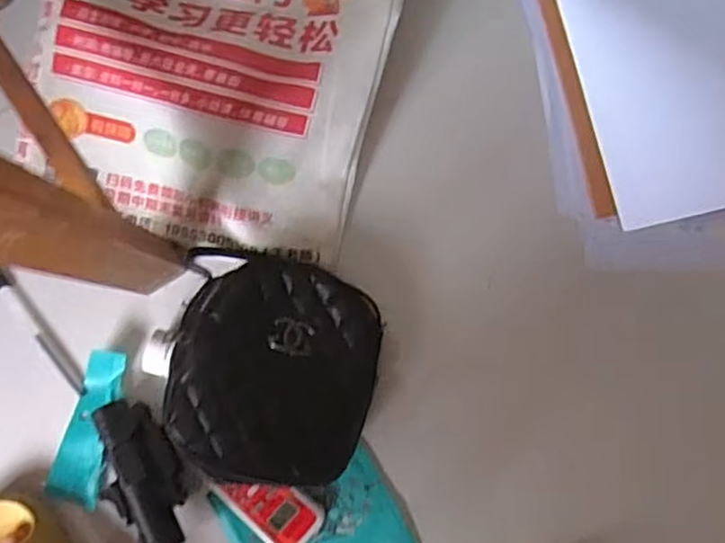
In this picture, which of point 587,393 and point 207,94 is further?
point 587,393

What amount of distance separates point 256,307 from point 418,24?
1.028ft

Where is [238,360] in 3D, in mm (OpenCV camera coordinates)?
(-104, 74, 582)

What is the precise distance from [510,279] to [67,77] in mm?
453

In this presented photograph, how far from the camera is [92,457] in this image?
631 mm

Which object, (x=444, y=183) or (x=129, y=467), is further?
(x=444, y=183)

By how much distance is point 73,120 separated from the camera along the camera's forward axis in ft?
2.081

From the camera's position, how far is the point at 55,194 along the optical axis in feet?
1.323

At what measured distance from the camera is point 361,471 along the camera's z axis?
2.082ft

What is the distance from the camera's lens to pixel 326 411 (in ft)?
1.963

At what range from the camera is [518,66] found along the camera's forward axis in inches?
26.38

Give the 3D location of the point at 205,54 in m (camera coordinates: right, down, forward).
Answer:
(-0.136, -0.189, 0.603)

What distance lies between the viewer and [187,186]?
63.5 cm

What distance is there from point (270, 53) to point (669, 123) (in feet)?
1.092

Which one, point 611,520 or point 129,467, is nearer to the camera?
point 129,467

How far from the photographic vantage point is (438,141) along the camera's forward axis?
0.670 meters

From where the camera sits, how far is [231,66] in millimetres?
598

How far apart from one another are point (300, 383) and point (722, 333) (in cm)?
37.1

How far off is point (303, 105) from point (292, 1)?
10.7cm

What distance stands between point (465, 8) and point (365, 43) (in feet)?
0.426

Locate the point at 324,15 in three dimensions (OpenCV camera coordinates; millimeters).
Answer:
(-34, -230, 624)
